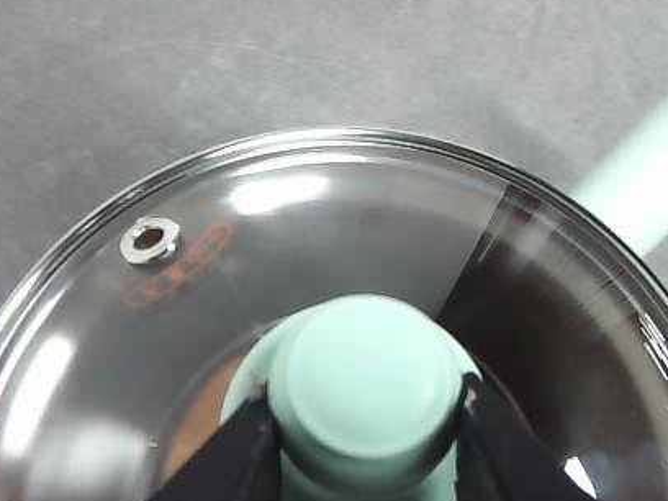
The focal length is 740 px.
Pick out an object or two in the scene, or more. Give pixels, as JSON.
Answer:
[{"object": "orange-brown potato", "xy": [200, 426]}]

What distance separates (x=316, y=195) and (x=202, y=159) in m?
0.03

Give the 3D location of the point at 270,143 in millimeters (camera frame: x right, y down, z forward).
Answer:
(-15, -26, 178)

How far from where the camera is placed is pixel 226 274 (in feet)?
0.58

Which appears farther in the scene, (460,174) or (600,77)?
(600,77)

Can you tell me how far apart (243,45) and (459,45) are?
0.374ft

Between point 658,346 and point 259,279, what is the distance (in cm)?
9.2

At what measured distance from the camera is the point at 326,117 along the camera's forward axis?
36.8 cm

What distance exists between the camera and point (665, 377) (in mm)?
160

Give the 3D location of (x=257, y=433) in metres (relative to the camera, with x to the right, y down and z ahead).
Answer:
(-0.010, 0.025, 0.102)

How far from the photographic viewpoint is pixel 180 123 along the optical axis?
365 mm

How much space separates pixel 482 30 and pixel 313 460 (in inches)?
13.16

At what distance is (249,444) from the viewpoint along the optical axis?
0.324ft

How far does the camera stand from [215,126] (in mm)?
365

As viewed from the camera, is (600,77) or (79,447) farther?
(600,77)

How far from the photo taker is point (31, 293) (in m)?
0.16

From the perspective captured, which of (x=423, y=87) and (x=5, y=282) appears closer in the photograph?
(x=5, y=282)

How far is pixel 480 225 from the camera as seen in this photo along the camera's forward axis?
0.581 ft
